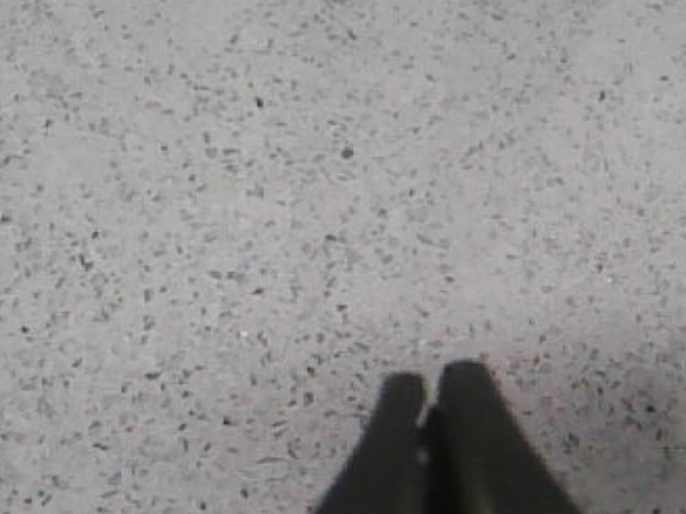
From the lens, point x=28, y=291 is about 24.9 centimeters away.
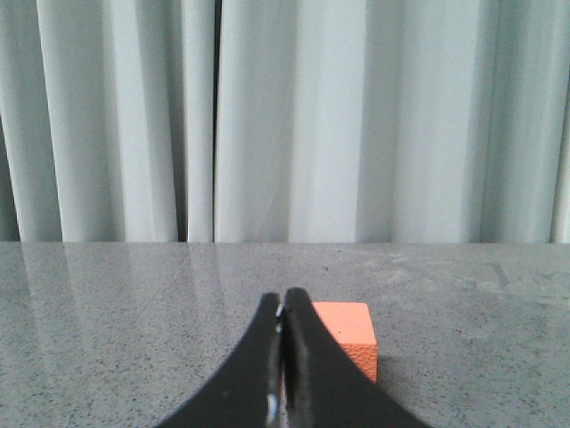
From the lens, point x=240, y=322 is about 46.2 centimeters away.
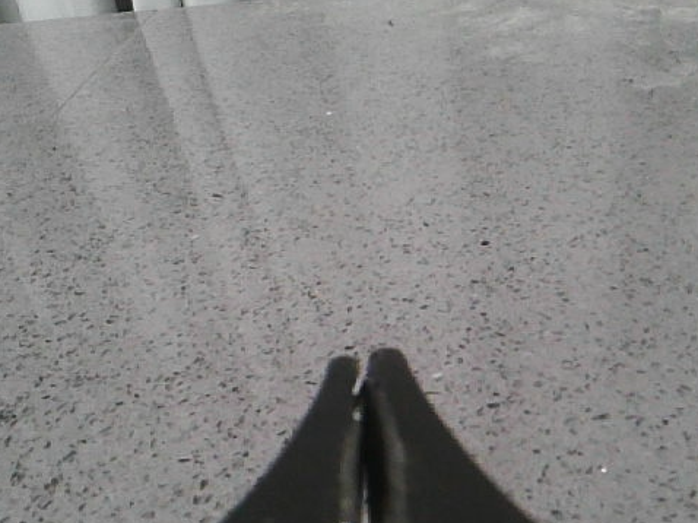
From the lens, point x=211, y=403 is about 21.8 centimeters away.
